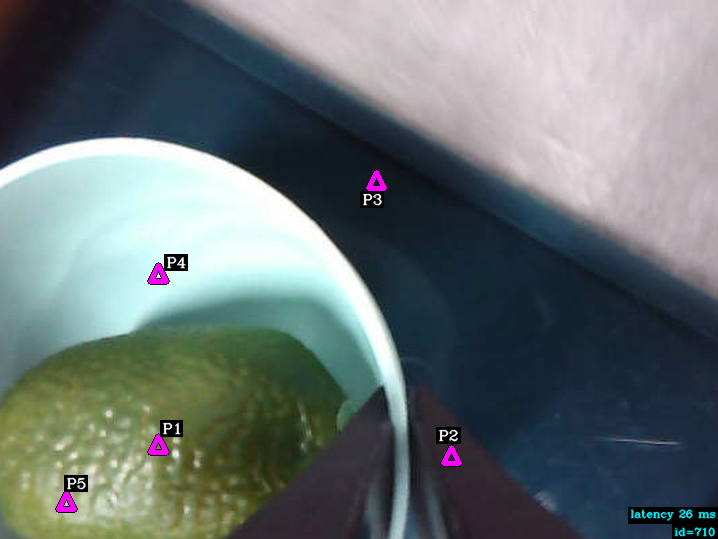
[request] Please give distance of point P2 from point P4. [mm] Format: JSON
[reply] {"value_mm": 98}
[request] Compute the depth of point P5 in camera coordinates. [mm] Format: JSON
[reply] {"value_mm": 123}
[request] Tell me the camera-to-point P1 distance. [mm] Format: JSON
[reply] {"value_mm": 121}
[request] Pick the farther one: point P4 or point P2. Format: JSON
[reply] {"value": "point P4"}
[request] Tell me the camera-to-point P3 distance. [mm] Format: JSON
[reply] {"value_mm": 182}
